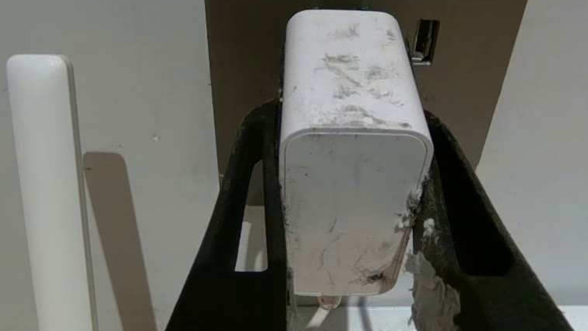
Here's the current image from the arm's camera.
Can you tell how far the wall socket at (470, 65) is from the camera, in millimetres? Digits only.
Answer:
140
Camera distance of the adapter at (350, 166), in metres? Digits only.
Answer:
0.100
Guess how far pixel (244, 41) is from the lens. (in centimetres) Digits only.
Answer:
13.2
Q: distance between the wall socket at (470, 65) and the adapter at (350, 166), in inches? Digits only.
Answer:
2.4
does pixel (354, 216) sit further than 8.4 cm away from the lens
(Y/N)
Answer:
Y
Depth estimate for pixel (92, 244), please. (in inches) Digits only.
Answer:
7.4
